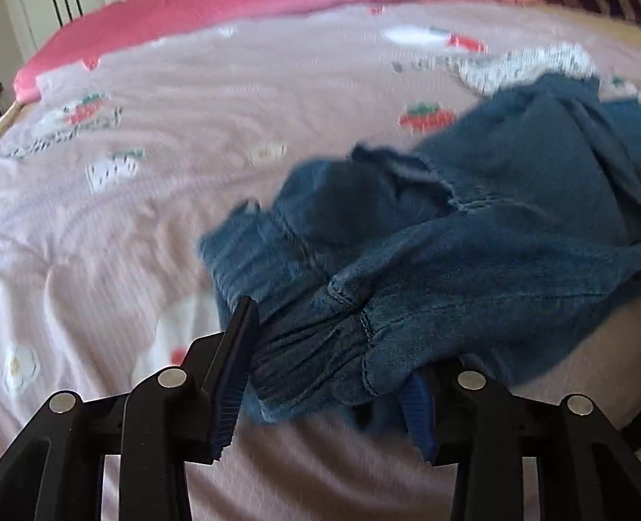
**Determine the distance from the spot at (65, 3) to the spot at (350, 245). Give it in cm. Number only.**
360.1

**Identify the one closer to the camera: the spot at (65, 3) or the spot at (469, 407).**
spot at (469, 407)

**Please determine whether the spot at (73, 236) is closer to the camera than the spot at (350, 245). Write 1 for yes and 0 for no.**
0

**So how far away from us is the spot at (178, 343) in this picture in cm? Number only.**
18.3

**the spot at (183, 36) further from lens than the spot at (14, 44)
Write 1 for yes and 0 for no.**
0

